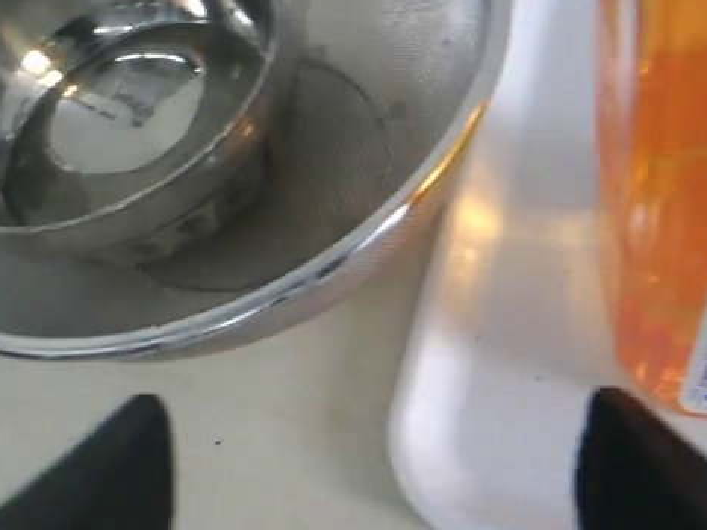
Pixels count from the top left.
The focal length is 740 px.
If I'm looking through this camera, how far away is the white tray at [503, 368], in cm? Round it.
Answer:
approx. 23cm
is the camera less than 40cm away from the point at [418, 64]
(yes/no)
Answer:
yes
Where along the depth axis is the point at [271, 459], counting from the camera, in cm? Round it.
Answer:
approx. 24cm
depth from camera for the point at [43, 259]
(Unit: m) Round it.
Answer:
approx. 0.24m
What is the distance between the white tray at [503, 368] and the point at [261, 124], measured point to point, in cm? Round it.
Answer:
approx. 11cm
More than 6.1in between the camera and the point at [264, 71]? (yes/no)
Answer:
yes
